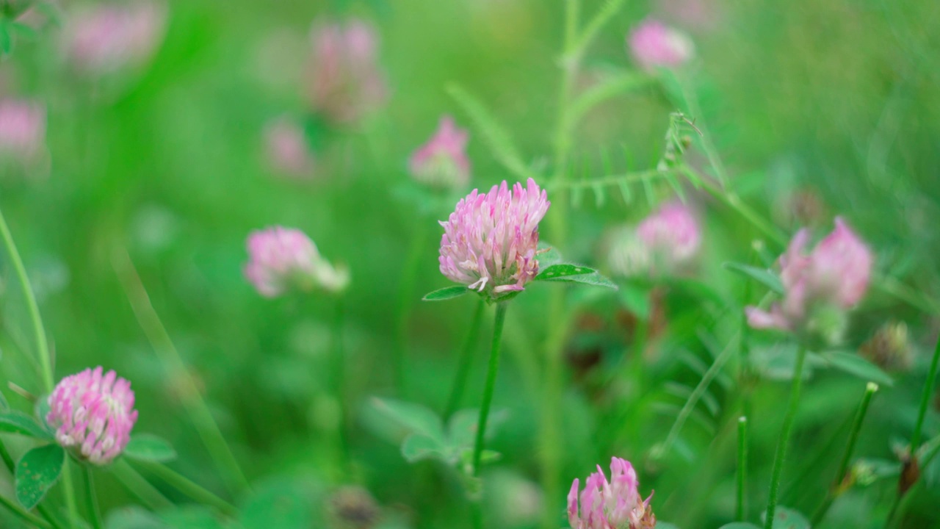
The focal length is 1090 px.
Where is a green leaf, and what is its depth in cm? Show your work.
Position in the image: (492, 133)
Endpoints: (453, 84), (527, 177)
Size in pixels = √((527 − 453)² + (177 − 84)²) = 119 px
True size ≈ 3.2 cm
Depth = focal length × true size ÷ size in pixels = 1090 × 3.2 ÷ 119 = 29.3 cm
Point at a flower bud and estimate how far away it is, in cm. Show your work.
Position in the image: (92, 414)
Endpoints: (82, 372), (106, 464)
Size in pixels = √((106 − 82)² + (464 − 372)²) = 95 px
True size ≈ 2.2 cm
Depth = focal length × true size ÷ size in pixels = 1090 × 2.2 ÷ 95 = 25.2 cm
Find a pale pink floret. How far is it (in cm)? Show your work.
Position in the image: (816, 278)
Endpoints: (753, 327), (863, 243)
Size in pixels = √((863 − 753)² + (327 − 243)²) = 138 px
True size ≈ 3.3 cm
Depth = focal length × true size ÷ size in pixels = 1090 × 3.3 ÷ 138 = 26.1 cm
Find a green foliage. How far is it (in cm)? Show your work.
Position in the image: (37, 474)
Endpoints: (20, 504), (56, 444)
Size in pixels = √((56 − 20)² + (504 − 444)²) = 70 px
True size ≈ 1.6 cm
Depth = focal length × true size ÷ size in pixels = 1090 × 1.6 ÷ 70 = 24.9 cm
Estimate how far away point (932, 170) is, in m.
0.415
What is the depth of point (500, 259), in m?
0.242
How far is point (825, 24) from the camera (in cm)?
42.6
